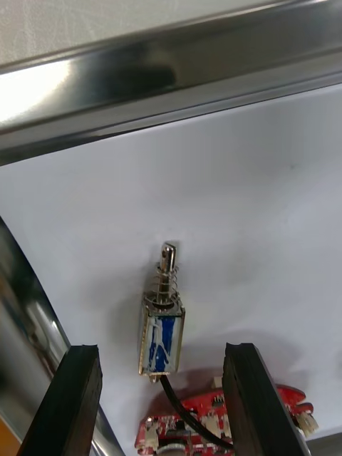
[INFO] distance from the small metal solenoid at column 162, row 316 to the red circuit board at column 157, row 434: 7.0 centimetres
